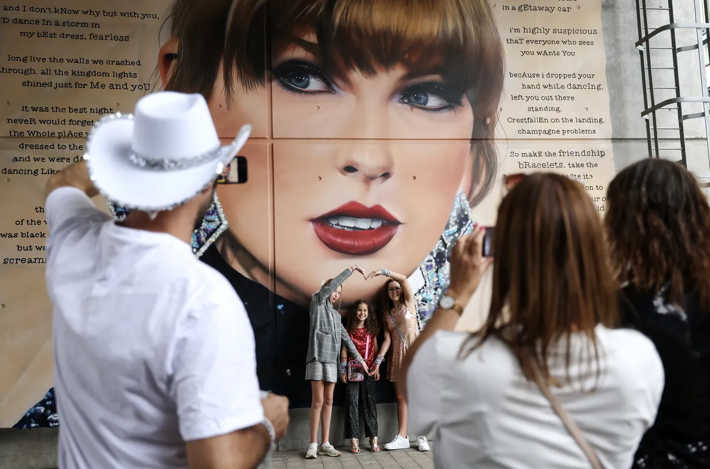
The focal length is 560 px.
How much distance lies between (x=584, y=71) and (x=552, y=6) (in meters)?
0.80

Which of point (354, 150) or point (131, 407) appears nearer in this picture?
point (131, 407)

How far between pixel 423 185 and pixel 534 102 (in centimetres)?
155

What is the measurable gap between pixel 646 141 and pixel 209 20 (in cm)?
479

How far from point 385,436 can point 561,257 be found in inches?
191

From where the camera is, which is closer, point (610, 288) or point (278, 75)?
point (610, 288)

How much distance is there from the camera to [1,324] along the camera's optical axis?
518 centimetres

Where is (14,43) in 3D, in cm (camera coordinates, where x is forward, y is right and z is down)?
(538, -325, -182)

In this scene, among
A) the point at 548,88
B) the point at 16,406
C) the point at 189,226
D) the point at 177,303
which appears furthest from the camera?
the point at 548,88

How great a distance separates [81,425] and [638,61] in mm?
6647

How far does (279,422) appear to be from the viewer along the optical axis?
1.25m

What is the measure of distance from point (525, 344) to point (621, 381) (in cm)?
22

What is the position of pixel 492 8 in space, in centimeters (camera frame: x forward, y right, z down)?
(603, 147, -242)

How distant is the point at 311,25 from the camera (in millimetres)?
5609

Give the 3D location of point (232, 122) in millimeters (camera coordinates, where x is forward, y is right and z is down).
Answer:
(5551, -1210, -1106)

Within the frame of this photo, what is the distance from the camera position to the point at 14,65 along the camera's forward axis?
5367 millimetres

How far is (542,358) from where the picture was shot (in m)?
1.21

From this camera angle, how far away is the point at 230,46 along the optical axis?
5.58 meters

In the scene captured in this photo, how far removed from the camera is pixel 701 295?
1.53m

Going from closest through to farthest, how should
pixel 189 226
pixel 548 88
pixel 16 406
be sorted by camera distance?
pixel 189 226 → pixel 16 406 → pixel 548 88

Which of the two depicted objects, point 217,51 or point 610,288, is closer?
point 610,288

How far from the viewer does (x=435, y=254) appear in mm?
5828

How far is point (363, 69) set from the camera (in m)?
5.70
